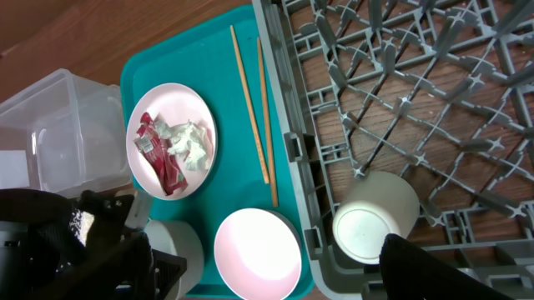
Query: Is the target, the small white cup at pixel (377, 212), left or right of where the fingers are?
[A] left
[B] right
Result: B
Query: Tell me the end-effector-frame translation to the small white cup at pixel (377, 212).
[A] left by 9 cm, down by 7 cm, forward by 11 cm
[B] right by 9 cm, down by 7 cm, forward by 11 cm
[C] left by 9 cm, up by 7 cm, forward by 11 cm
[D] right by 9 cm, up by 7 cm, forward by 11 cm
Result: B
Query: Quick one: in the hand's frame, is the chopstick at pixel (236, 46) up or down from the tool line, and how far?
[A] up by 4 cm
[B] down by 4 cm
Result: A
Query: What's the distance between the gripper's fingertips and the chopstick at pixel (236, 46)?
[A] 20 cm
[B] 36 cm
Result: B
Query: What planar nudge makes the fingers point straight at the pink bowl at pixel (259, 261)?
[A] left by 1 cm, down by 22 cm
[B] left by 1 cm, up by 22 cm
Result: A
